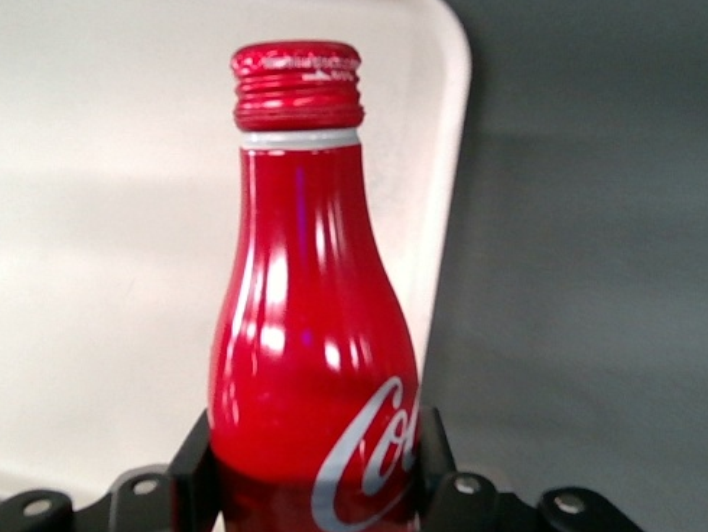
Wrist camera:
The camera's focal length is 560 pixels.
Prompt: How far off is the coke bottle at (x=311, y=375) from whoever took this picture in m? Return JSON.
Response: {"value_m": 0.109}

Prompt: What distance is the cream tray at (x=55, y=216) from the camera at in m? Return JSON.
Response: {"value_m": 0.261}

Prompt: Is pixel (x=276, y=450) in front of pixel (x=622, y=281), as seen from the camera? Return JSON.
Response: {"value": true}

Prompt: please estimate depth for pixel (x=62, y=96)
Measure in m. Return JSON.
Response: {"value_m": 0.249}

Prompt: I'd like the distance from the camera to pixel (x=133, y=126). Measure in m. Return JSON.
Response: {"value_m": 0.247}

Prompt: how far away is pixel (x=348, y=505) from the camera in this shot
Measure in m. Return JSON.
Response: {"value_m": 0.115}

